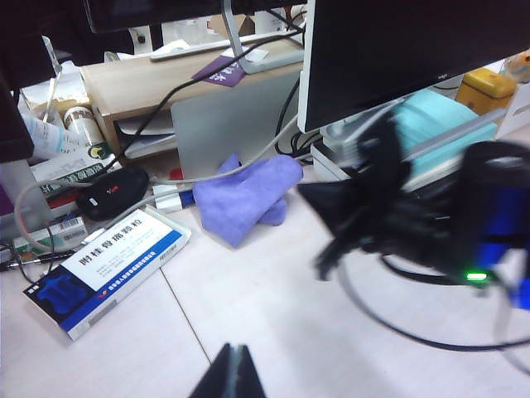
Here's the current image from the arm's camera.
Prompt: how far left right up down to get on the monitor located at (374,51)
Give it in millimetres. Use signs: + is right and down.
Response: [131, -14]

Prompt: How far should I advance the hand so its fingertips are level with the monitor located at (374,51)? Give it in millimetres.
Response: 428

